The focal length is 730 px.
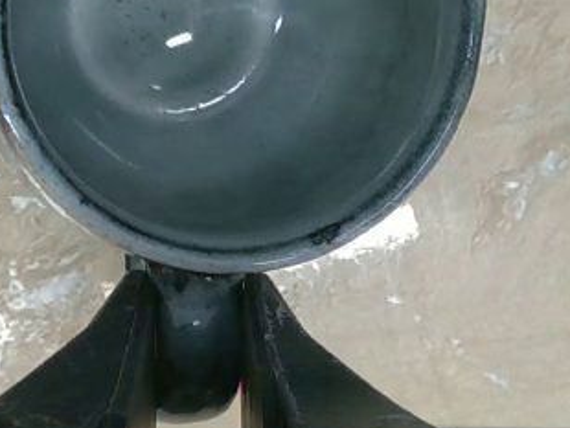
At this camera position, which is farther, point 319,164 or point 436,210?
point 436,210

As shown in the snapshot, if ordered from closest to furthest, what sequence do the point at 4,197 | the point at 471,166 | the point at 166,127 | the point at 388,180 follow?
the point at 388,180, the point at 166,127, the point at 4,197, the point at 471,166

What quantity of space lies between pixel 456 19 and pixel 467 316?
0.139 meters

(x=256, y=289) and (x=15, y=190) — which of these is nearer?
(x=256, y=289)

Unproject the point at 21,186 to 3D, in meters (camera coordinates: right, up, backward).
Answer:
(-0.075, 0.008, -0.198)

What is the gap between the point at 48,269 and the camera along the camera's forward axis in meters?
0.204

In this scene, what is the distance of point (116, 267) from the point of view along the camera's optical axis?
0.680 feet

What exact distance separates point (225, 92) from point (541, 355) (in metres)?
0.153

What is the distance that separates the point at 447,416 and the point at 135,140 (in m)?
0.156

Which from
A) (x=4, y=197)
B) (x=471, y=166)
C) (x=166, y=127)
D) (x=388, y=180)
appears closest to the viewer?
(x=388, y=180)

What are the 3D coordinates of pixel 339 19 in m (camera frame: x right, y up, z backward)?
(0.009, 0.034, -0.126)

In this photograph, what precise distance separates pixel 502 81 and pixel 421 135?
0.117m

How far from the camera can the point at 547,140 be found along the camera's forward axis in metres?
0.221

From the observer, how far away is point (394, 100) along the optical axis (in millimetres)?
116

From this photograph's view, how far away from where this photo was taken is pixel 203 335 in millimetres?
126

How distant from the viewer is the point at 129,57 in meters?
0.128

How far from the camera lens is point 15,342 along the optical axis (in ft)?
0.680

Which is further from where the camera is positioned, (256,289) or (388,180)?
(256,289)

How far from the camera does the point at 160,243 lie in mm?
104

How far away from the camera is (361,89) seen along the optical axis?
121 millimetres

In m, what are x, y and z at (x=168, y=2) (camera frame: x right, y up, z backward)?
(-0.021, 0.038, -0.129)

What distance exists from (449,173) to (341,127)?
0.343ft

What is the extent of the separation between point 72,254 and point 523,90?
0.455ft
